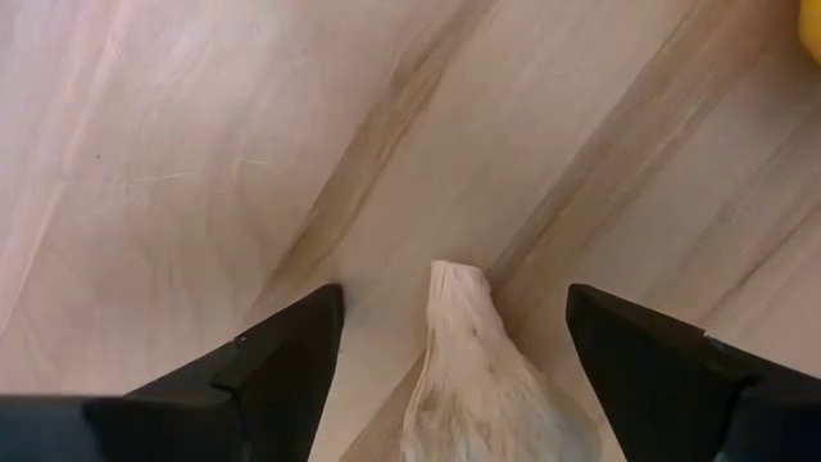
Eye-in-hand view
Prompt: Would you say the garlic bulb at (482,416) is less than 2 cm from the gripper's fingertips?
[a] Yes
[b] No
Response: b

